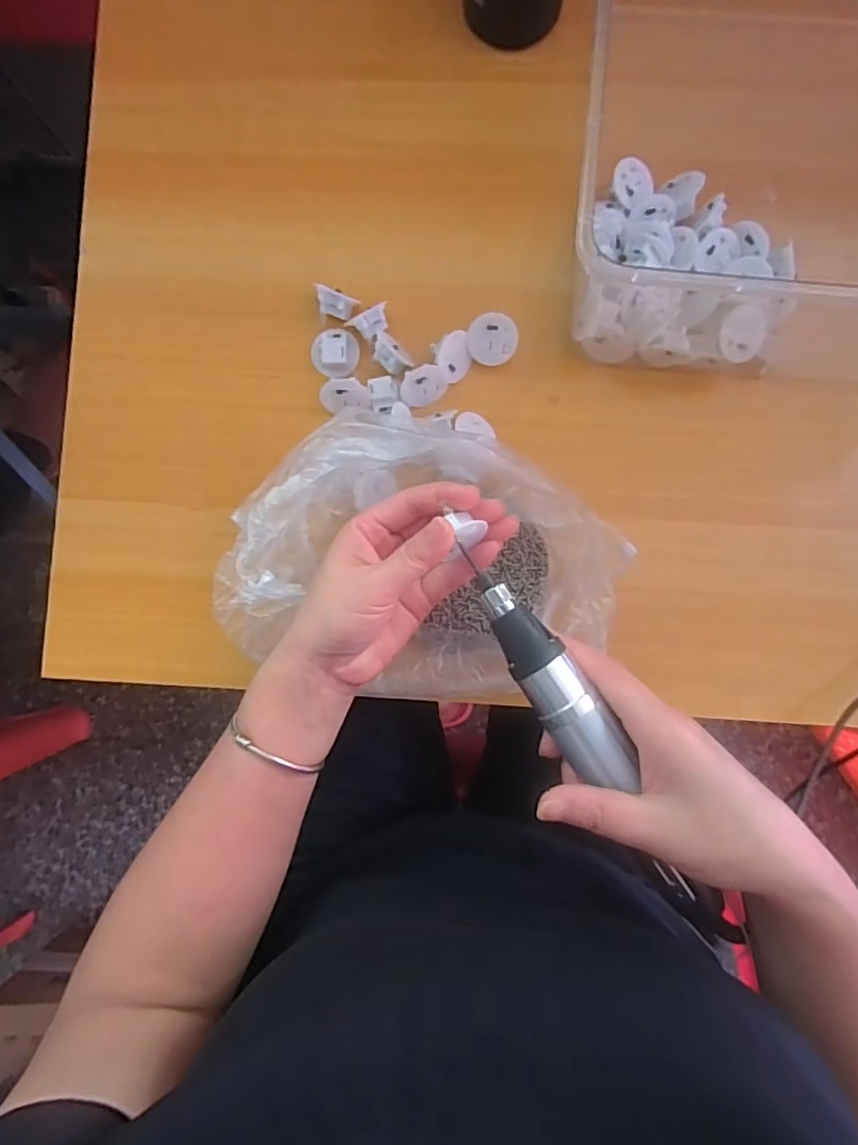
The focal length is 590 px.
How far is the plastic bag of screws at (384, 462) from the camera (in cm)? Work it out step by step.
Edge pixels: (222, 557), (635, 554)
True size ≈ 25.7 cm
Apparent size = √((635 − 222)² + (557 − 554)²) = 413 px
Distance from the camera = focal length × true size / apparent size = 590 × 25.7 / 413 = 36.7 cm
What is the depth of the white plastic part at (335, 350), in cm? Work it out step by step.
Edge pixels: (335, 328), (335, 378)
True size ≈ 3.3 cm
Apparent size = 378 − 328 = 50 px
Distance from the camera = focal length × true size / apparent size = 590 × 3.3 / 50 = 38.9 cm
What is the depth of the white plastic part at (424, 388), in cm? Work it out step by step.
Edge pixels: (400, 386), (448, 386)
True size ≈ 3.2 cm
Apparent size = 448 − 400 = 48 px
Distance from the camera = focal length × true size / apparent size = 590 × 3.2 / 48 = 39.3 cm
